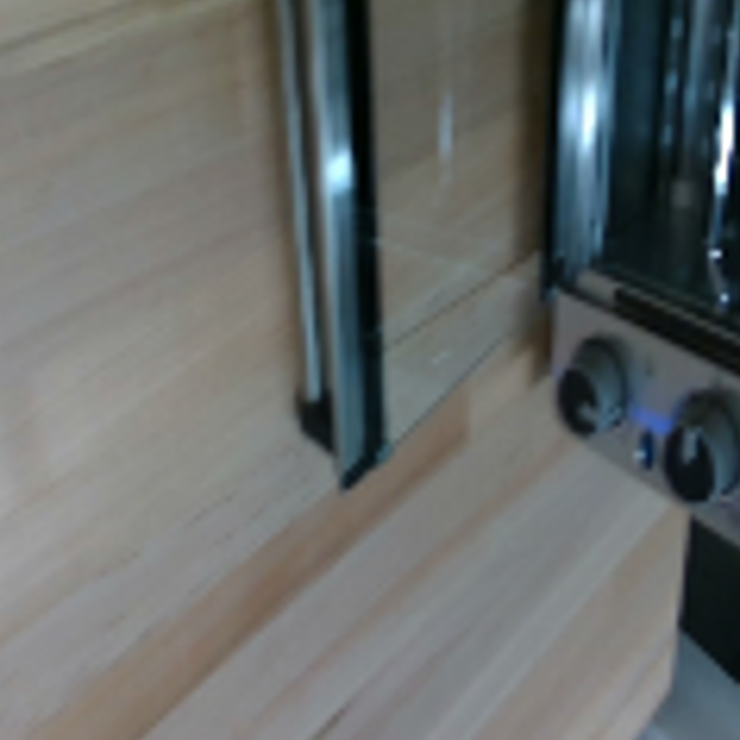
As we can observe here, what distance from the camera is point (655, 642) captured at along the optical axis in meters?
0.753

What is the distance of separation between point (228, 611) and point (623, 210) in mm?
298

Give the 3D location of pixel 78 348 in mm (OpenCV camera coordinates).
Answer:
(-112, -6, 298)

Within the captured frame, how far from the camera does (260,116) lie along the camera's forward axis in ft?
1.073

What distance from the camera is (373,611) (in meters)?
0.449

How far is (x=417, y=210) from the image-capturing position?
0.398 metres

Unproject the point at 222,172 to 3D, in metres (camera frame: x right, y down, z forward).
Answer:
(-0.061, -0.061, 0.321)

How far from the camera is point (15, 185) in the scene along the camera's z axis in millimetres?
270

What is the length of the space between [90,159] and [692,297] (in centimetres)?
31.0

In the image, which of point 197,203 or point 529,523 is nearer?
point 197,203

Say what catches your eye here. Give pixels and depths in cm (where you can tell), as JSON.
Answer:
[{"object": "handle", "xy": [335, 235], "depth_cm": 32.4}, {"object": "glass panel", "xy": [448, 172]}]

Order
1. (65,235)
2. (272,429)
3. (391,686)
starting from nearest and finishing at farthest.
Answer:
(65,235)
(272,429)
(391,686)

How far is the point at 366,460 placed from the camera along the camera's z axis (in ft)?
1.176

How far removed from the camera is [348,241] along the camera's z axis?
329 mm

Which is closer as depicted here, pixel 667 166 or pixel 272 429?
pixel 272 429

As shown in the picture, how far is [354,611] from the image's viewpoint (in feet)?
1.436

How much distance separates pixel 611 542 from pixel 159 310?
1.478 ft

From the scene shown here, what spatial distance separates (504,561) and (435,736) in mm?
100
